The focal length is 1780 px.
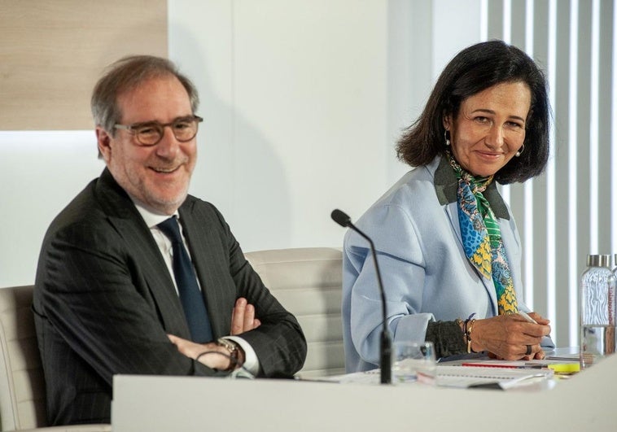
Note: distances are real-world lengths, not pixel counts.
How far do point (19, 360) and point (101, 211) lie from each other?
1.38ft

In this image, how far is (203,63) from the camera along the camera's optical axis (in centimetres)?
790

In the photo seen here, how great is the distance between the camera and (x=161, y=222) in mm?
4805

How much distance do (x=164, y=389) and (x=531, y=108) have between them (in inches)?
123

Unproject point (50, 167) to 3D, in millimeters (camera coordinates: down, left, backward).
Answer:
(-204, 1077, -7441)

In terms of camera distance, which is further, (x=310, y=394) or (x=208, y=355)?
(x=208, y=355)

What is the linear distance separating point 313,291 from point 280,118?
2.32 meters

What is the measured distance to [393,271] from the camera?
17.0ft

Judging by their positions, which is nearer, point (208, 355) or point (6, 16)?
point (208, 355)

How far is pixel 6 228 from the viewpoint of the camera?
731cm

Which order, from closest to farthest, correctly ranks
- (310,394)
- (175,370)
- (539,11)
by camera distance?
(310,394) < (175,370) < (539,11)

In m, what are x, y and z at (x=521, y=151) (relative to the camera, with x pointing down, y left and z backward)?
(-0.22, -0.74, -6.16)

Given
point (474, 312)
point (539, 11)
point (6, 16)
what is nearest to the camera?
point (474, 312)

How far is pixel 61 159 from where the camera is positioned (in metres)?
7.47

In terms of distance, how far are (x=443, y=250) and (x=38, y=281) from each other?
54.5 inches

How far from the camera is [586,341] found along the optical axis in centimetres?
436

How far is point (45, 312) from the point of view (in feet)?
14.2

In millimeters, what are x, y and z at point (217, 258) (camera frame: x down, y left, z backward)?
(120, 258, -5055)

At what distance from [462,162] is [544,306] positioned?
3437mm

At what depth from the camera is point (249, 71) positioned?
817 centimetres

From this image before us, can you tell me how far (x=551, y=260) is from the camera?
9016 millimetres

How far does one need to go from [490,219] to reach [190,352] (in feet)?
5.59

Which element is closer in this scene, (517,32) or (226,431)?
(226,431)
